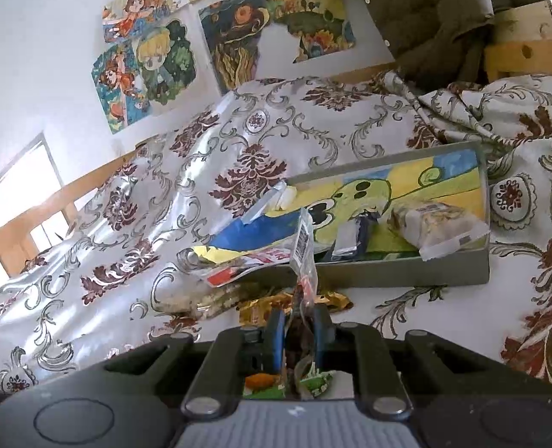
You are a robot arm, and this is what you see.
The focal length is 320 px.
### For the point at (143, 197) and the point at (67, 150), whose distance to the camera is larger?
The more distant is the point at (67, 150).

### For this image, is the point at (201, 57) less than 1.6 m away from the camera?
Yes

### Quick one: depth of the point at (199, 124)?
Maybe 0.789 m.

